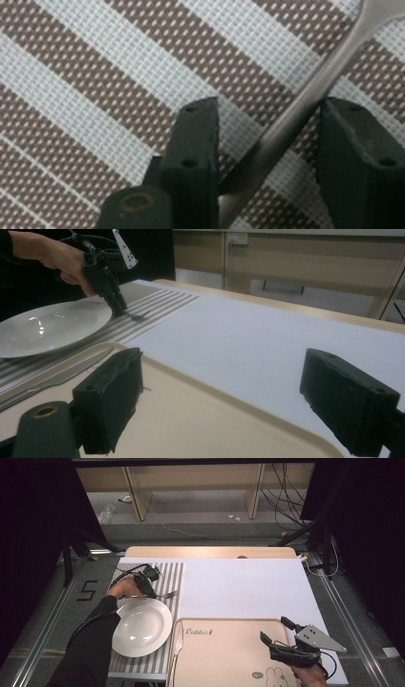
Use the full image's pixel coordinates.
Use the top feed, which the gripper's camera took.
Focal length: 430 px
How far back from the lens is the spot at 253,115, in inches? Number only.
4.3
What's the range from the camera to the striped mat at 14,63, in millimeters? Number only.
115
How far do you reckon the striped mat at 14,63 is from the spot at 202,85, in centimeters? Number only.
4.9
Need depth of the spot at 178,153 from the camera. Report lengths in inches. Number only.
3.0
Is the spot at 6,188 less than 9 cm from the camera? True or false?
false
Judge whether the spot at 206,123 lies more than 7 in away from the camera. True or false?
false
